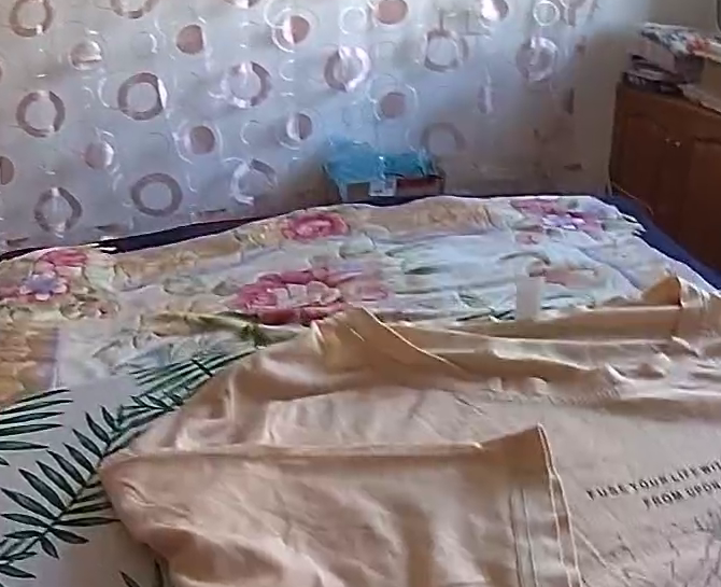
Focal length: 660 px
Find the distance between the point at <103, 95> and the camera. In m, please. Digits only. -> 1.82
Which one is less deep in the scene, the point at <161, 549> or the point at <299, 215>? -> point at <161, 549>
Compute the norm of the vector from the point at <103, 95> to the point at <161, 549>. In m, please. Digits only. -> 1.87
Calculate the distance from the point at <299, 215> to the point at <684, 506>. In m, please. Digits only. -> 1.24
